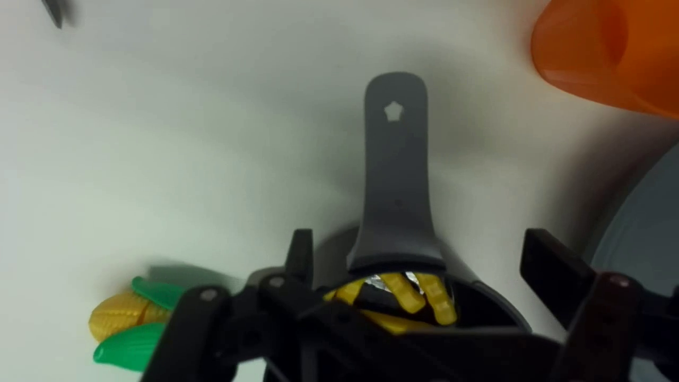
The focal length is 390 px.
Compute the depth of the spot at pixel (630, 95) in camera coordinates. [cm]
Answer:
13.8
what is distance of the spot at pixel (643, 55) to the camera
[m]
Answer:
0.197
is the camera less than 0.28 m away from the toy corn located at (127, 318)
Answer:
Yes
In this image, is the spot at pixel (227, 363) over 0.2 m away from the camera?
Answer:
No
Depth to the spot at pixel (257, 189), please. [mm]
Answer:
227
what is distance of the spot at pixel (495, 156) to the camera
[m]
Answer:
0.221
